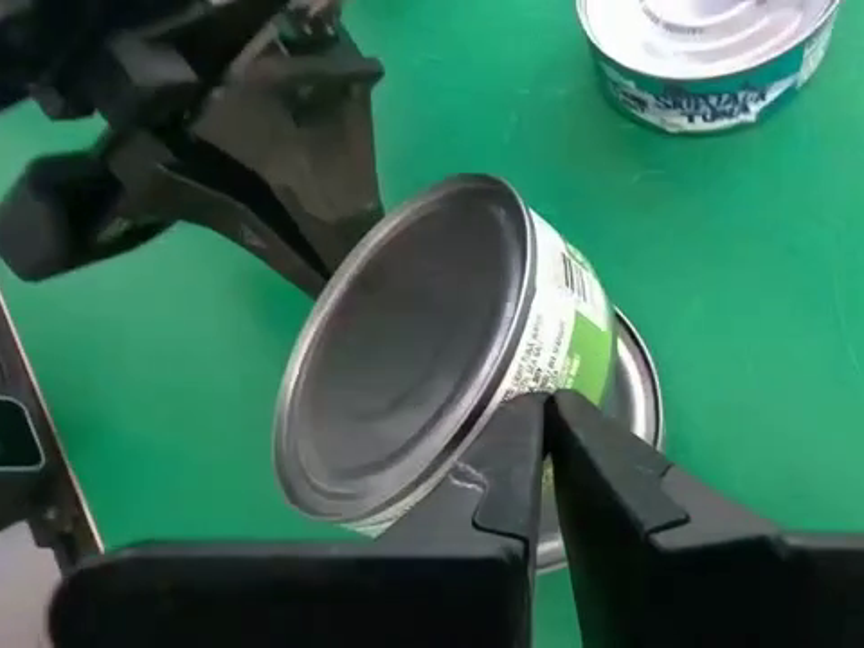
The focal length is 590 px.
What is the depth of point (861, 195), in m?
0.18
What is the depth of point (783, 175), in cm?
18.8
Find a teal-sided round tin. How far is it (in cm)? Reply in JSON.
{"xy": [706, 62], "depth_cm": 17.7}
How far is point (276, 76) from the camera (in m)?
0.14
